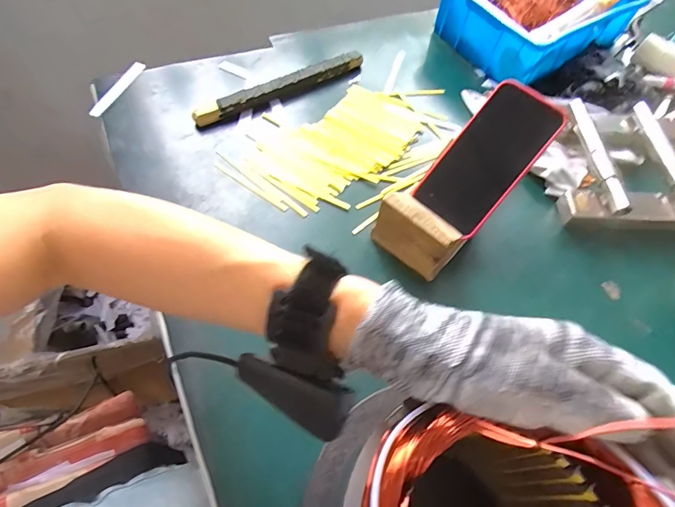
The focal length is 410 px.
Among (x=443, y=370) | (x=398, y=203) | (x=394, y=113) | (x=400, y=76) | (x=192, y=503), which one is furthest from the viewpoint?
(x=400, y=76)

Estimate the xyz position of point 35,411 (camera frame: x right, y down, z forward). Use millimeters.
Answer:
(-366, 191, 493)

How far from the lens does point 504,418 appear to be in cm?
17.5

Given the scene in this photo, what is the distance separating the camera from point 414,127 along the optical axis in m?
0.556

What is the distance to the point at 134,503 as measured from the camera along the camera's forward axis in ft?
1.471

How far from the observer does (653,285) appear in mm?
469

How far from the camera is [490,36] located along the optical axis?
1.976 ft

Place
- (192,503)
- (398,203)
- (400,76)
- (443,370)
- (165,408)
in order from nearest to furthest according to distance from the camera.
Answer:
(443,370), (398,203), (192,503), (400,76), (165,408)

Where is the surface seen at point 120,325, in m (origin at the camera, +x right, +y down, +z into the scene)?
(-0.461, 0.152, 0.864)

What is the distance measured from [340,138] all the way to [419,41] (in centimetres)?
31.0

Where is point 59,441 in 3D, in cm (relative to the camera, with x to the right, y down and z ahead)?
(-35.0, 23.7, 51.1)

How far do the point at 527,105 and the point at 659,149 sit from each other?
0.761 feet

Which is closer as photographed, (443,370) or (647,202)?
(443,370)

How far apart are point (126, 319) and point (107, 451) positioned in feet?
1.342

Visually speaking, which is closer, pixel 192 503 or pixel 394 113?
pixel 192 503

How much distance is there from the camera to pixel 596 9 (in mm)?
621

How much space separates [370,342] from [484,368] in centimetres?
5.2

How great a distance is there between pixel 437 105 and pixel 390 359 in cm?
49.2

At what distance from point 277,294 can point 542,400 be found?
0.130 meters

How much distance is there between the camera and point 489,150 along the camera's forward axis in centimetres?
43.3

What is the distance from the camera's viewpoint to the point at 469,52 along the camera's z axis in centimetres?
63.6

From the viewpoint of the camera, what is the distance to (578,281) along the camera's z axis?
0.464 m

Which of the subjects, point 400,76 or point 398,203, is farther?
point 400,76
